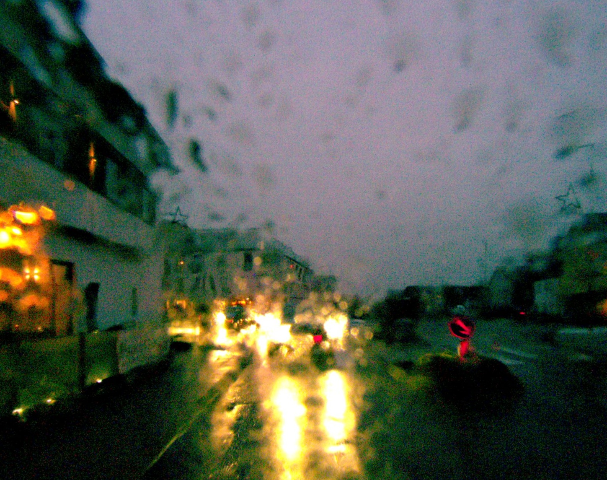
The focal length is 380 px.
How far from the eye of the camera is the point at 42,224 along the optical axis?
26.6 ft

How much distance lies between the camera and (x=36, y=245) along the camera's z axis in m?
8.14

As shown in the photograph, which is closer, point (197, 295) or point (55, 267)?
point (55, 267)

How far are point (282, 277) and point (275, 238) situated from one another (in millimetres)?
10270

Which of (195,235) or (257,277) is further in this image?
(195,235)

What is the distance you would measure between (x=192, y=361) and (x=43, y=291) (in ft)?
14.0

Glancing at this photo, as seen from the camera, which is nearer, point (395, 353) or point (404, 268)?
point (404, 268)

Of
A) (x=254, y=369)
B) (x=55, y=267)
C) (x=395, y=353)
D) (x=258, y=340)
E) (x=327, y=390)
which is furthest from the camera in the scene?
(x=258, y=340)

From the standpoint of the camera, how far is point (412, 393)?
6.68 m

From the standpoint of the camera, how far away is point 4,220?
7300 millimetres

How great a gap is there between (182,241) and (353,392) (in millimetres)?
55226

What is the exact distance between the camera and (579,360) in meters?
10.1

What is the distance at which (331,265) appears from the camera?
61.4 metres

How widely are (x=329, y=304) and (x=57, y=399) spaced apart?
2745cm

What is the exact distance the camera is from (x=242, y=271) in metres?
52.6

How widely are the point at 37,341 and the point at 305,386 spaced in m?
6.31

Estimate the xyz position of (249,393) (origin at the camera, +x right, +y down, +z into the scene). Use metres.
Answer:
(-1.08, 3.06, 7.24)

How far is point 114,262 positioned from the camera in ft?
38.2

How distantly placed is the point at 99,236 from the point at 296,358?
21.6 ft

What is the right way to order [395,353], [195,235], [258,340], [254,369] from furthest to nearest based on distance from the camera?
[195,235], [258,340], [395,353], [254,369]

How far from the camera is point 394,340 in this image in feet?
44.7

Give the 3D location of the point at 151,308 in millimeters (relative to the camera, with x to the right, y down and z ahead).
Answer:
(-5842, 2616, 14376)

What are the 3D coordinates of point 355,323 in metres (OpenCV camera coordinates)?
(3.53, 5.69, 25.47)
